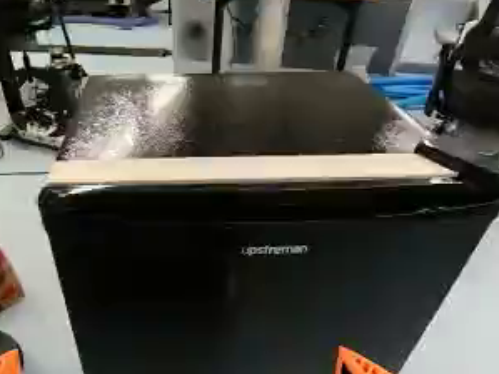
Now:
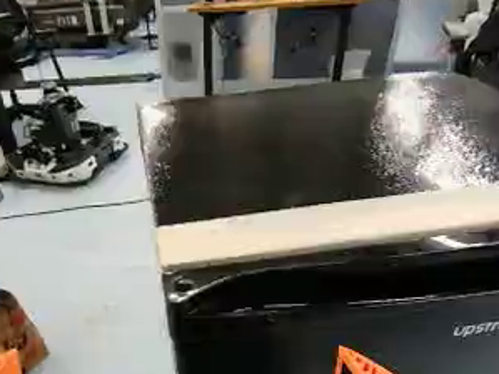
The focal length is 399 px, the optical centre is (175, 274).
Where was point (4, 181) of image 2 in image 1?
[6, 139]
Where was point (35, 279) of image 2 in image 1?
[23, 232]
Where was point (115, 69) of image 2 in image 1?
[129, 41]
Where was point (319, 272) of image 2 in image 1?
[147, 197]
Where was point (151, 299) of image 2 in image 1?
hidden
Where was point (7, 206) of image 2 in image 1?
[7, 163]
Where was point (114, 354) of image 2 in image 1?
hidden
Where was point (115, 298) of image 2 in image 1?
hidden
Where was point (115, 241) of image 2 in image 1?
hidden
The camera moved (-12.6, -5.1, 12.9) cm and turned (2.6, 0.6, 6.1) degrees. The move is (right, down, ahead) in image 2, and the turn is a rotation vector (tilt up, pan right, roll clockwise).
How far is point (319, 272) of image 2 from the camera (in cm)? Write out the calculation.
Match in image 1: (147, 197)
Lens distortion: small
Without the rotation = (147, 197) rotated by (-2.6, -0.6, -6.1) degrees = (136, 219)
Parallax in x = 136 − 319 = -183 px
Pixels from centre = 136 − 175 = -39 px
Depth = (focal length × move right − pixels from centre × move ahead) ÷ parallax = (399 × (-12.6) − (-39) × 12.9) ÷ (-183) = (-5027.4 − (-503.1)) ÷ (-183) = -4524.3 ÷ (-183) = 24.7 cm
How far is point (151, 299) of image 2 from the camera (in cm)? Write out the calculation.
Match in image 1: hidden, so can't triangulate
Estimated depth ≈ 137.9 cm
